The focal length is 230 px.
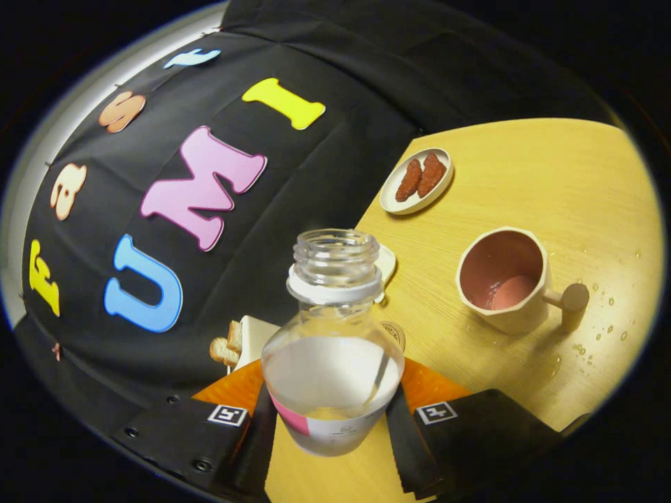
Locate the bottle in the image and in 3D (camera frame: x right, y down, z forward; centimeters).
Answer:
(332, 349), at (-0.1, 4.4, 8.3)

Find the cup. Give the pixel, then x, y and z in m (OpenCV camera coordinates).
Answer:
(507, 279), at (0.190, 0.033, 0.200)

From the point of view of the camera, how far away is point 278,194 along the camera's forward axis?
644 millimetres

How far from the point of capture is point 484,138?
36.9 cm

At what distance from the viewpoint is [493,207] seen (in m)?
0.286

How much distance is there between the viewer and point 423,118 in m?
0.789

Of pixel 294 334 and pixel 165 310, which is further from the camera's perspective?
pixel 165 310

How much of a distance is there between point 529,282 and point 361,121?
2.649 feet

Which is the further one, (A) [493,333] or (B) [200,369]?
(B) [200,369]

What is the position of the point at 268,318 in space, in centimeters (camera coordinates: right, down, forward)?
(-21.3, 24.2, 67.1)

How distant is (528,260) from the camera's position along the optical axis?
0.164 m

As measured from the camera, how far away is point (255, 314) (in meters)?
0.656

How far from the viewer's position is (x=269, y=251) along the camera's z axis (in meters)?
0.653

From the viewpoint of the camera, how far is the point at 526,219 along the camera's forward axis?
0.225m

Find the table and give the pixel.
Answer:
(552, 181)

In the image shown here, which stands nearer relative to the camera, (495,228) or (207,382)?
(495,228)

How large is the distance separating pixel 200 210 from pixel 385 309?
572 millimetres

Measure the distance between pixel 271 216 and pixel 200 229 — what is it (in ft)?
0.713

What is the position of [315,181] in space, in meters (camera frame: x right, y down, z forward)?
(-0.061, -0.248, 0.678)

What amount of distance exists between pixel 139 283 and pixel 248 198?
47.4cm
